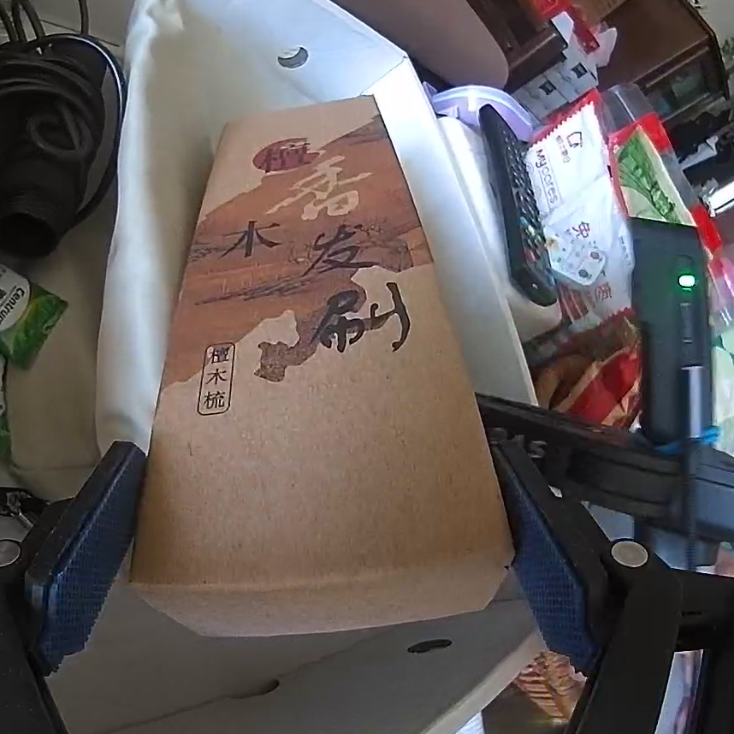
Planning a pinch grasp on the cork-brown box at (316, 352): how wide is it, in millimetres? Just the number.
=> 75
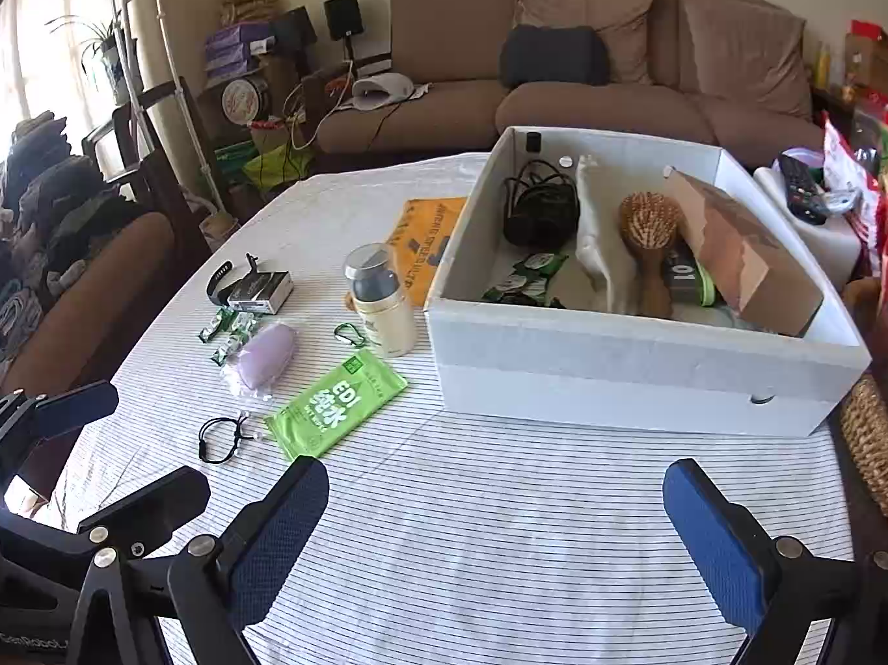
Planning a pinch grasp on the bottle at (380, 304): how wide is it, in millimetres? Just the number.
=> 45
